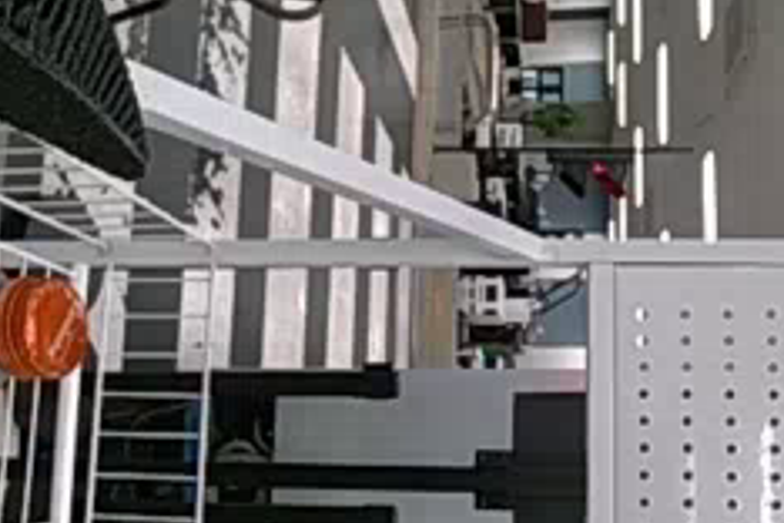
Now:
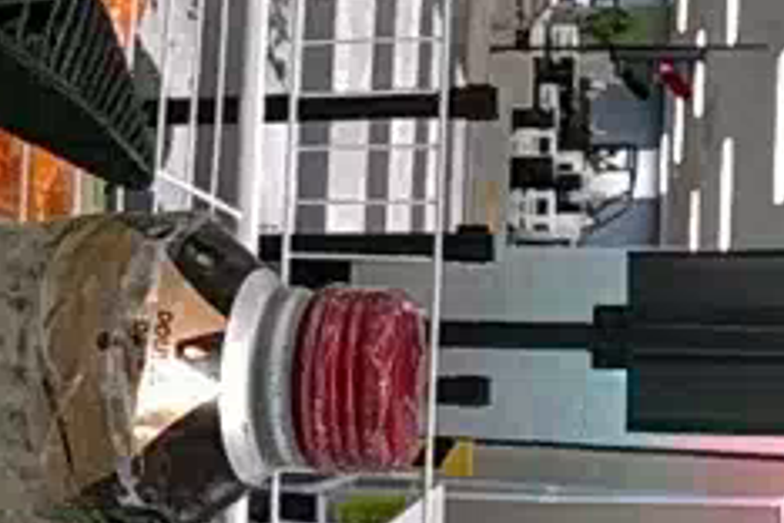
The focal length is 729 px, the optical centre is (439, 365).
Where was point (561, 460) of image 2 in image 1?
out of view
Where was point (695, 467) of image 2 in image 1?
out of view
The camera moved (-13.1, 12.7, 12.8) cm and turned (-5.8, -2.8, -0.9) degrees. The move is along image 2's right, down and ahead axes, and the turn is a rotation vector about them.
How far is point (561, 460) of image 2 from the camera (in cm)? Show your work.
Same point in image 1: out of view, so can't triangulate
Estimated depth ~ 201.0 cm
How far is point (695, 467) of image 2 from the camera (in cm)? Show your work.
Same point in image 1: out of view, so can't triangulate
Estimated depth ~ 193.4 cm
